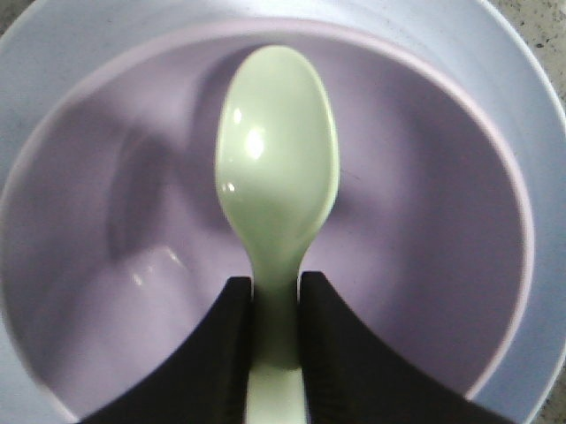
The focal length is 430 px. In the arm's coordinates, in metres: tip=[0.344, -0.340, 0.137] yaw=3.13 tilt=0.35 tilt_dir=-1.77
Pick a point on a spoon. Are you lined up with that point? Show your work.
Spoon: pixel (278, 167)
Going straight down, the gripper lands at: (274, 300)
Error right in the picture ≈ 0.001 m
Error up in the picture ≈ 0.037 m
Picture right, in the arm's axes = (cos(yaw), sin(yaw)) = (cos(3.13), sin(3.13)) = (-1.000, 0.012)
Picture up, in the arm's axes = (-sin(yaw), cos(yaw)) = (-0.012, -1.000)
Move = error right · picture right + error up · picture up = 0.001 · (-1.000, 0.012) + 0.037 · (-0.012, -1.000) = (-0.001, -0.037) m
Goal = tip + move = (0.344, -0.340) + (-0.001, -0.037) = (0.343, -0.377) m
Distance to move = √((-0.001)² + (-0.037)²) = 0.037 m
Lined up (within 0.02 m)? 0.037 ≥ 0.02, so no
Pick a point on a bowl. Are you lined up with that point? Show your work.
Bowl: pixel (120, 247)
Going straight down, the gripper lands at: (274, 300)
Error right in the picture ≈ -0.053 m
Error up in the picture ≈ 0.007 m
Picture right, in the arm's axes = (cos(yaw), sin(yaw)) = (cos(3.13), sin(3.13)) = (-1.000, 0.012)
Picture up, in the arm's axes = (-sin(yaw), cos(yaw)) = (-0.012, -1.000)
Move = error right · picture right + error up · picture up = -0.053 · (-1.000, 0.012) + 0.007 · (-0.012, -1.000) = (0.053, -0.008) m
Goal = tip + move = (0.344, -0.340) + (0.053, -0.008) = (0.397, -0.348) m
Distance to move = √(0.053² + (-0.008)²) = 0.054 m
Lined up (within 0.02 m)? 0.054 ≥ 0.02, so no
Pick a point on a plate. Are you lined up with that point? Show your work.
Plate: pixel (462, 37)
Going straight down, the gripper lands at: (274, 300)
Error right in the picture ≈ 0.072 m
Error up in the picture ≈ 0.088 m
Picture right, in the arm's axes = (cos(yaw), sin(yaw)) = (cos(3.13), sin(3.13)) = (-1.000, 0.012)
Picture up, in the arm's axes = (-sin(yaw), cos(yaw)) = (-0.012, -1.000)
Move = error right · picture right + error up · picture up = 0.072 · (-1.000, 0.012) + 0.088 · (-0.012, -1.000) = (-0.073, -0.087) m
Goal = tip + move = (0.344, -0.340) + (-0.073, -0.087) = (0.271, -0.427) m
Distance to move = √((-0.073)² + (-0.087)²) = 0.114 m
Lined up (within 0.02 m)? 0.114 ≥ 0.02, so no
